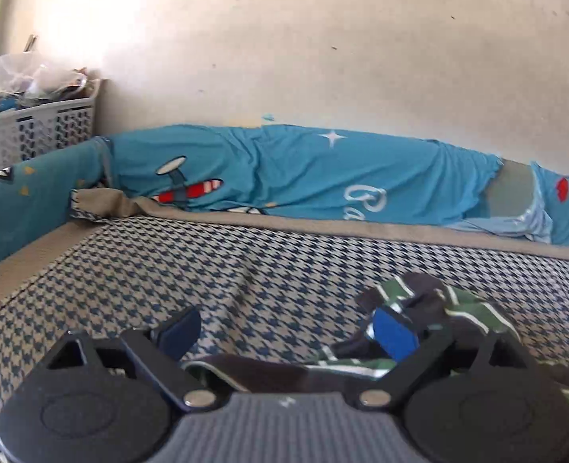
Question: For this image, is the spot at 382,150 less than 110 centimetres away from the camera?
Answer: yep

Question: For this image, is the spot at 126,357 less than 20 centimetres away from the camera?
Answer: yep

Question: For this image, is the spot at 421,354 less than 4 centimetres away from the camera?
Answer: nope

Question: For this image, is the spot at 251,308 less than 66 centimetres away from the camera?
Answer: yep

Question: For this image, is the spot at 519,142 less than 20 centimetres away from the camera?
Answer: nope

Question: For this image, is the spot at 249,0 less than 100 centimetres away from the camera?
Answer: yep

